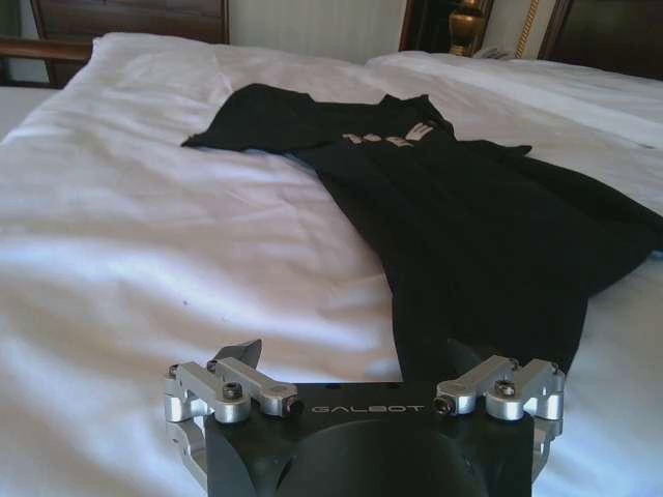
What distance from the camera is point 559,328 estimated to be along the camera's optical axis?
275 millimetres

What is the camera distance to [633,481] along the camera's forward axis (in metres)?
0.198

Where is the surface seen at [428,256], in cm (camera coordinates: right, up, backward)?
(7.5, -0.1, -32.1)

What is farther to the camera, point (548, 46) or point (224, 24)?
point (224, 24)

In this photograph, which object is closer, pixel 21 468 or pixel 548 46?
pixel 21 468

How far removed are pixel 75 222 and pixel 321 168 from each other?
0.226 metres

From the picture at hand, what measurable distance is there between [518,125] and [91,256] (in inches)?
34.04

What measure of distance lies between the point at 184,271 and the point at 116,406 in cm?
10.5

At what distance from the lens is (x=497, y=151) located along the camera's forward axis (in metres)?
0.599

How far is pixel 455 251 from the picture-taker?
335 millimetres

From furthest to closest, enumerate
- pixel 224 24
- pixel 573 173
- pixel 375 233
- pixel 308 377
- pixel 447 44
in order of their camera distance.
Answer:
pixel 447 44 > pixel 224 24 > pixel 573 173 > pixel 375 233 > pixel 308 377

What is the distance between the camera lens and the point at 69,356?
0.686 feet

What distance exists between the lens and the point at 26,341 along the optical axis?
213 millimetres

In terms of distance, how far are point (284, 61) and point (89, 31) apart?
6.835 feet

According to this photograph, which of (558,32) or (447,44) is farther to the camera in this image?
(447,44)

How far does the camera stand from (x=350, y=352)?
237 mm

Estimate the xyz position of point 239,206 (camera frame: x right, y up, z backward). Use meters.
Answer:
(-0.083, 0.043, -0.364)

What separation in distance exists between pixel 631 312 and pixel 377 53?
378.2 centimetres

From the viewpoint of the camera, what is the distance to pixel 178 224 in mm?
327

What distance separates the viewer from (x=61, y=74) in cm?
253.4

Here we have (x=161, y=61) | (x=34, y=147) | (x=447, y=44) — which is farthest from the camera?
(x=447, y=44)

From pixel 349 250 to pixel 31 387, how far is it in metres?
0.212

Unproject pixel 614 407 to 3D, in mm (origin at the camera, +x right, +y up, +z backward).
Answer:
(162, -88, -232)
